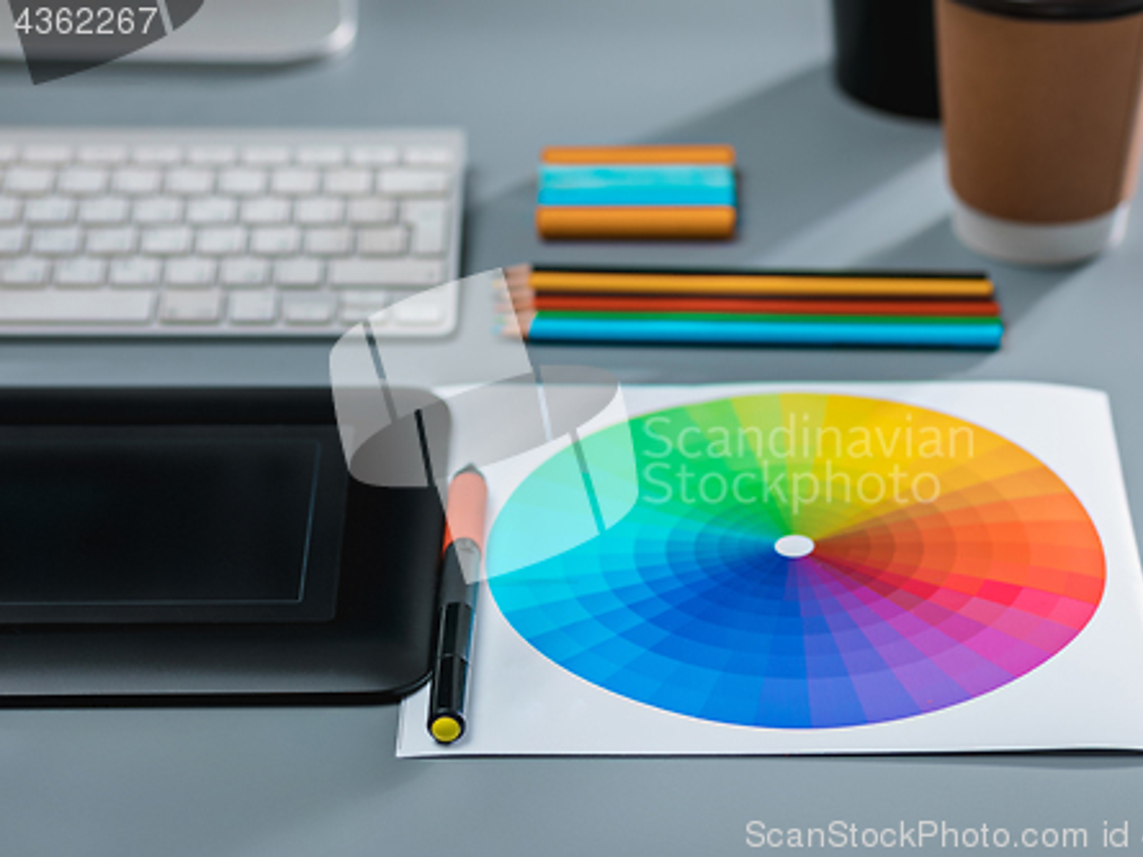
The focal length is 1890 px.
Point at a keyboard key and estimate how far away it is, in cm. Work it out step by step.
Pixel: (384, 274)
Opposite edges: (330, 274), (441, 274)
Size in the image = 441 - 330 = 111 px
True size: about 4.0 cm
Depth = focal length * true size / size in the image = 1890 * 4.0 / 111 = 68.1 cm
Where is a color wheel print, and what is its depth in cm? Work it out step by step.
Pixel: (807, 564)
Opposite edges: (492, 575), (1100, 554)
Size in the image = sqrt((1100 - 492)^2 + (575 - 554)^2) = 608 px
True size: about 19.2 cm
Depth = focal length * true size / size in the image = 1890 * 19.2 / 608 = 59.7 cm
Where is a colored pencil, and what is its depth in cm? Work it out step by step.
Pixel: (758, 330)
Opposite edges: (505, 330), (1000, 335)
Size in the image = sqrt((1000 - 505)^2 + (335 - 330)^2) = 495 px
True size: about 17.6 cm
Depth = focal length * true size / size in the image = 1890 * 17.6 / 495 = 67.2 cm
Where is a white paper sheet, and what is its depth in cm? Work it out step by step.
Pixel: (1007, 716)
Opposite edges: (405, 709), (1139, 577)
Size in the image = sqrt((1139 - 405)^2 + (709 - 577)^2) = 746 px
True size: about 22.2 cm
Depth = focal length * true size / size in the image = 1890 * 22.2 / 746 = 56.2 cm
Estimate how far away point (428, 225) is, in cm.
70.1
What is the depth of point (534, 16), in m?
0.84
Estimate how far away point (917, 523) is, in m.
0.61
